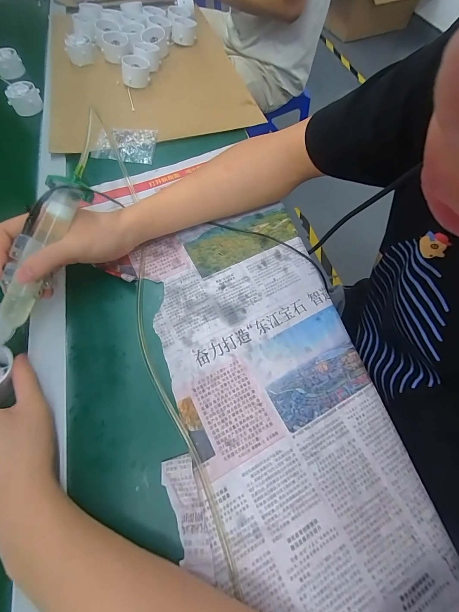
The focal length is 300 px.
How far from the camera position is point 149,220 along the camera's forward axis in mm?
325

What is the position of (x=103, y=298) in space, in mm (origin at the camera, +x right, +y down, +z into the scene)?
(-146, -12, 334)

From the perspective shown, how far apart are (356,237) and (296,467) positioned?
1067mm

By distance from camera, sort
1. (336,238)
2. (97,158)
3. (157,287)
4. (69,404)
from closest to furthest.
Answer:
1. (69,404)
2. (157,287)
3. (97,158)
4. (336,238)

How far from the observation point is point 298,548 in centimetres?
27.9

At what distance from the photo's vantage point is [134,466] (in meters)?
0.29

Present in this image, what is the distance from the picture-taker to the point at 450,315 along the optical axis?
0.30 m

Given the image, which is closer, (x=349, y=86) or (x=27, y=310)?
(x=27, y=310)

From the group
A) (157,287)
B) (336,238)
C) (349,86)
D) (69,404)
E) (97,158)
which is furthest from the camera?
(349,86)

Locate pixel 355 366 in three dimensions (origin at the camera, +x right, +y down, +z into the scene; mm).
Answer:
(128, 57, 335)

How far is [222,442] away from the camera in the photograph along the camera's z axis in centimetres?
29.9

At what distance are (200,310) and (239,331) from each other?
49 millimetres

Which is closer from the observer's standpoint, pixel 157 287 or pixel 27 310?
pixel 27 310

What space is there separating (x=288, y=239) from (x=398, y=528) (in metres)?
0.29

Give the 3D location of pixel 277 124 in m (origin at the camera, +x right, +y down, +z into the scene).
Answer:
(0.184, -0.695, 1.042)

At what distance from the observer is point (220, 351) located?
1.074 ft

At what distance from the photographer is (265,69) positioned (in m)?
0.79

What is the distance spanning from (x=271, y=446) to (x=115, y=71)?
2.164ft

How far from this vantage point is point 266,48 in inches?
30.94

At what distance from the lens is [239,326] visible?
13.38 inches

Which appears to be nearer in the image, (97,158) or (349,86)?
(97,158)

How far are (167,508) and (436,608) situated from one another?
20.8 cm

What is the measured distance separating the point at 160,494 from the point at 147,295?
7.38 inches
